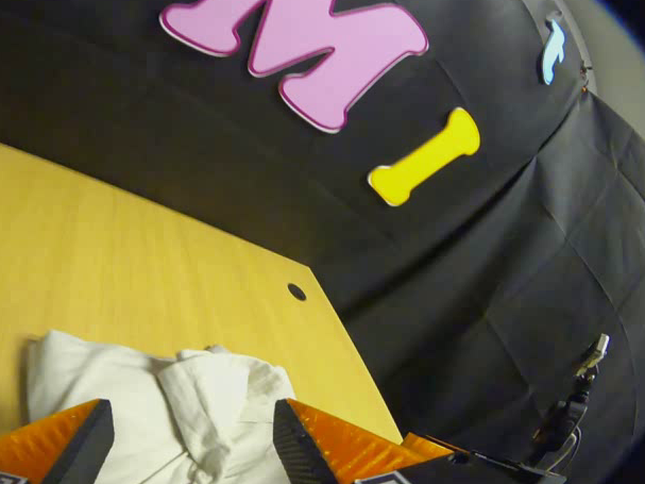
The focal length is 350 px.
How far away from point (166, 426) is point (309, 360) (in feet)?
1.229

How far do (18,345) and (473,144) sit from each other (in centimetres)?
91.1

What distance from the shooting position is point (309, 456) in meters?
0.096

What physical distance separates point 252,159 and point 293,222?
21.3 centimetres

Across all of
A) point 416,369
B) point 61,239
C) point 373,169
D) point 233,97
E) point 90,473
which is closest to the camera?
point 90,473

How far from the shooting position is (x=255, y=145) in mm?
550

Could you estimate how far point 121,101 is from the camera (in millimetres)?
394

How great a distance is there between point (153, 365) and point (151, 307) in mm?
126

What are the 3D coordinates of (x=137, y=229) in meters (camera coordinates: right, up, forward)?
(-0.296, 0.026, 0.489)

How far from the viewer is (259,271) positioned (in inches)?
27.73

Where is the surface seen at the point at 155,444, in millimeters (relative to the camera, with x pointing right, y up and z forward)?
(-128, -205, 223)

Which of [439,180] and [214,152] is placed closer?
[214,152]

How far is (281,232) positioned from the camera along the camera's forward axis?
29.70 inches

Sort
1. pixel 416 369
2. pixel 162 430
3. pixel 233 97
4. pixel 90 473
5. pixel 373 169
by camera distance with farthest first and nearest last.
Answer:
1. pixel 416 369
2. pixel 373 169
3. pixel 233 97
4. pixel 162 430
5. pixel 90 473

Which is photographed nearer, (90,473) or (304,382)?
(90,473)

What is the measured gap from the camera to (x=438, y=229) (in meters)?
0.938

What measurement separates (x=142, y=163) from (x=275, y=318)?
39.6cm

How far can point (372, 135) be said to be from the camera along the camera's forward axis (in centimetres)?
62.1

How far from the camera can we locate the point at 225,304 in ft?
1.727

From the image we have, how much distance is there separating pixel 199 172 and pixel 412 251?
2.171 ft

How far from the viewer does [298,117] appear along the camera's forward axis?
53.7 cm

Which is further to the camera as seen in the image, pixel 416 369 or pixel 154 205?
pixel 416 369

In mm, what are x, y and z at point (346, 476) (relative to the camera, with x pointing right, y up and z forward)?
(16, -80, 84)
